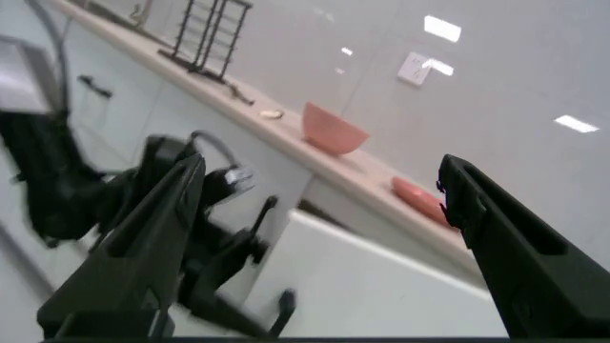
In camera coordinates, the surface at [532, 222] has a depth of 8.3 cm.
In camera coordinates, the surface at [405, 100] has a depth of 100.3 cm.
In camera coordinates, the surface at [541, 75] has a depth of 85.4 cm.
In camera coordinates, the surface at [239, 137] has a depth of 57.0 cm.
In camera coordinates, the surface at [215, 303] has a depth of 26.9 cm.
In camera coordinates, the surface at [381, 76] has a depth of 102.7 cm.
